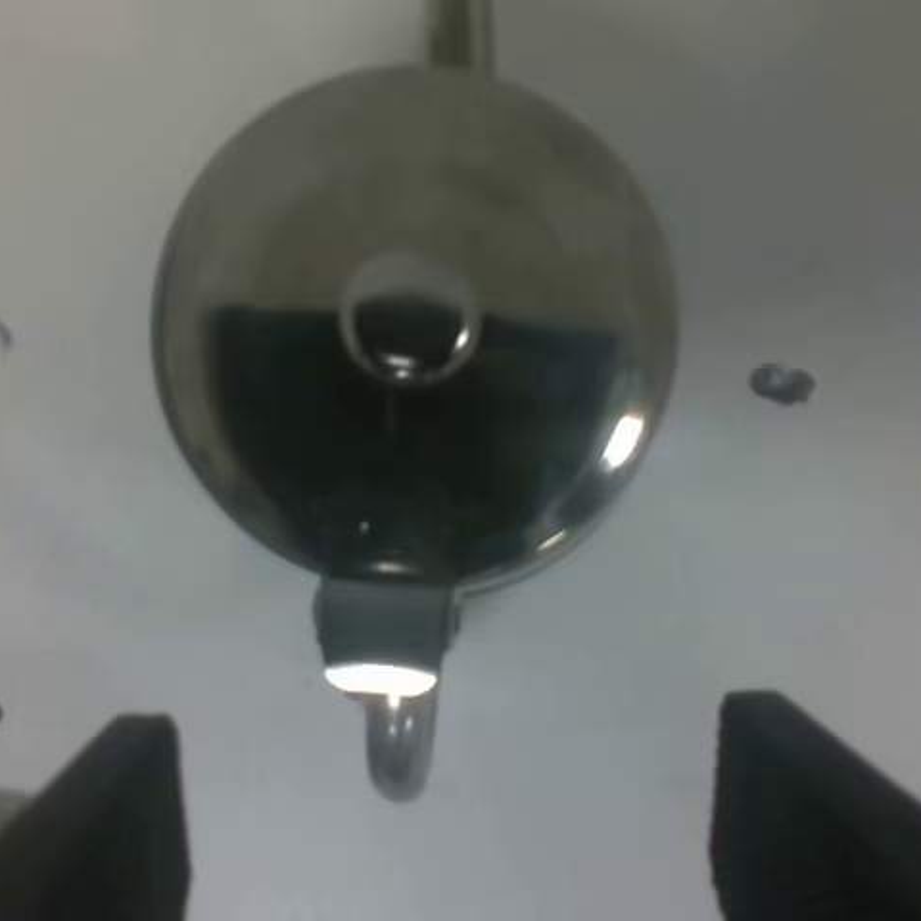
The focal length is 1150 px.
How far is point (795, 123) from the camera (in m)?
0.245
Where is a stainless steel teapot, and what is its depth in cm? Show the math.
Position in the image: (417, 296)
Opposite edges: (229, 511), (668, 258)
Size in the image = sqrt((668 - 229)**2 + (511 - 258)**2) = 507 px
Physical size ~ 7.0 cm
Distance = focal length * physical size / size in the image = 1150 * 7.0 / 507 = 15.9 cm
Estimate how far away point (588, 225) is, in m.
0.155
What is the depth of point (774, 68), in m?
0.246
